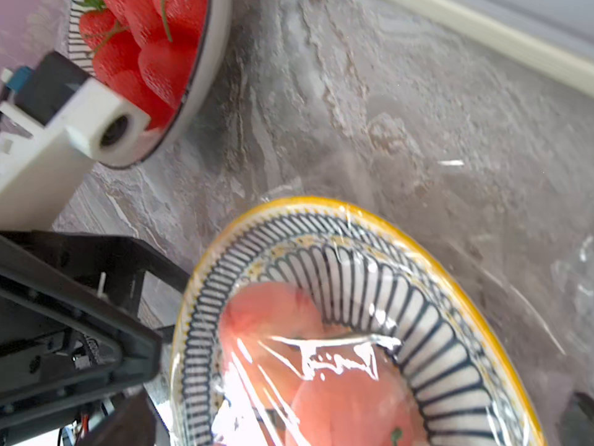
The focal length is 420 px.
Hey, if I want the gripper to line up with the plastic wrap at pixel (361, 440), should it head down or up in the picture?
down
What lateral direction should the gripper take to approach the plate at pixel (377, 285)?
right
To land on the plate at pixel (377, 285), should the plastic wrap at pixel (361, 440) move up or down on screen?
up
